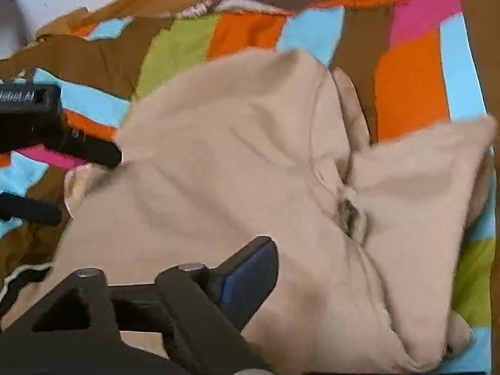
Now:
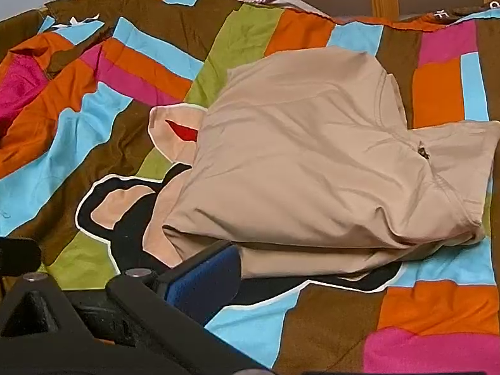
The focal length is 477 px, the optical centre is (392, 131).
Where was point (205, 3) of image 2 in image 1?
[132, 29]
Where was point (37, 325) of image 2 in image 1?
on the gripper
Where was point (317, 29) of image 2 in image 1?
[264, 29]
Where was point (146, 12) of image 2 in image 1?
[62, 56]
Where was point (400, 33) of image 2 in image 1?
[365, 11]
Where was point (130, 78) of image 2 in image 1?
hidden
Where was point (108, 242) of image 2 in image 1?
hidden
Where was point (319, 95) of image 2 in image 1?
[219, 127]
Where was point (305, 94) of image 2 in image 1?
[200, 129]
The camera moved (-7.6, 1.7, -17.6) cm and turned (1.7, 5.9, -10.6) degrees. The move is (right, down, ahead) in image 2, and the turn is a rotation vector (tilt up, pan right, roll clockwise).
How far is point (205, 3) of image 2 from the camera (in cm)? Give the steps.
In image 1: (132, 29)
Lens distortion: too large to triangulate
Estimated depth ≈ 69.9 cm
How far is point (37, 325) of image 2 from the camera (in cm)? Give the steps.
In image 1: it moves with the camera, so can't triangulate
Estimated depth ≈ 6.4 cm
